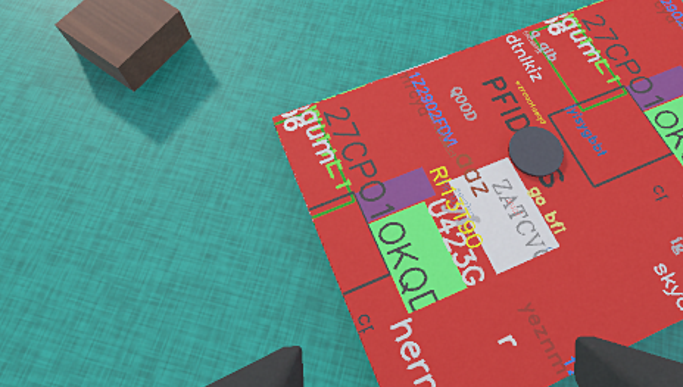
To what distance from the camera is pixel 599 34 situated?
0.27m

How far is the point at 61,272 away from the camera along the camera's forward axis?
242mm

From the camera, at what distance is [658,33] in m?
0.27

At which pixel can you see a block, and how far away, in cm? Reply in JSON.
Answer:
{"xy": [125, 30], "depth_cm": 26.0}

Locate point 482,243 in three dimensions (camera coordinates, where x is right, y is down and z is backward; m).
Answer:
(0.059, 0.020, -0.230)

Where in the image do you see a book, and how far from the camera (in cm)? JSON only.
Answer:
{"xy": [576, 239], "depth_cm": 22.9}

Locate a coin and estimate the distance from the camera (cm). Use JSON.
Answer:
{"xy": [536, 152], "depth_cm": 24.1}

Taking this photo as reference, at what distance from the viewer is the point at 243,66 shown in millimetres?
276

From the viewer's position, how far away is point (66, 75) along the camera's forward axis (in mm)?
277

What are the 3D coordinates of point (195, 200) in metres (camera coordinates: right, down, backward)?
(-0.065, 0.003, -0.251)

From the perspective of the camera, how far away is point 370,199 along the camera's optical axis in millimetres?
238

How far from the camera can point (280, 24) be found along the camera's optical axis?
0.934 ft

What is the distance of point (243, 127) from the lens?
0.26m
